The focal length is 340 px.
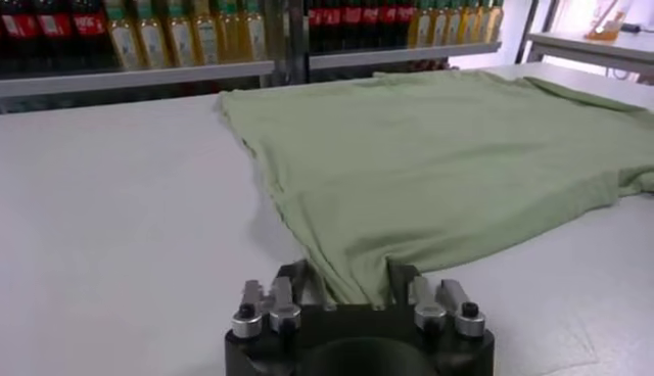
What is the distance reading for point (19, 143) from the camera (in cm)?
38.8

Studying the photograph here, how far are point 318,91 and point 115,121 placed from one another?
0.995 feet

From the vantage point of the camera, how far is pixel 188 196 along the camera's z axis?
31.6cm

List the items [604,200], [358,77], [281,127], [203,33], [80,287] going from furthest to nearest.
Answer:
[358,77], [203,33], [281,127], [604,200], [80,287]

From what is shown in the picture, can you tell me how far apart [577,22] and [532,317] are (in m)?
2.723

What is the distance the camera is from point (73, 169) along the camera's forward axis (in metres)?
0.349

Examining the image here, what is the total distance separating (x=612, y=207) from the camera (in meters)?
0.301

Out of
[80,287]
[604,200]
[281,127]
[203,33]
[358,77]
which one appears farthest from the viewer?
[358,77]

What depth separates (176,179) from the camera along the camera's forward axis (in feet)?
1.118

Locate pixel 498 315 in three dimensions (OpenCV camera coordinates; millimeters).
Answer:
(103, 73, 202)

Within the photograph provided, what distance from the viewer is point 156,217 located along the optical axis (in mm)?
288

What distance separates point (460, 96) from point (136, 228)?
0.519 meters

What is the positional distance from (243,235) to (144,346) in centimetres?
10.5

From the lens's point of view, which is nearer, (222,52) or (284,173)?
(284,173)

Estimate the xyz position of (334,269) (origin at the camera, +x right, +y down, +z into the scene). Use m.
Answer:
(0.005, 0.055, 0.246)

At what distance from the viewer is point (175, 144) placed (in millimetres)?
403

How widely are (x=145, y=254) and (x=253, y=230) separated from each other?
0.267 feet

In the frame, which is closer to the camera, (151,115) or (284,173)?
(284,173)

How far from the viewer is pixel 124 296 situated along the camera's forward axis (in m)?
0.217

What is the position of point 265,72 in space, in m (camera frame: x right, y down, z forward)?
(-0.199, -0.389, 1.080)

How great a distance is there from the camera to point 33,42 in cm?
83.5

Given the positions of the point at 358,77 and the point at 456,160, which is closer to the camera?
the point at 456,160

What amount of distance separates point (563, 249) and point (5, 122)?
636 mm
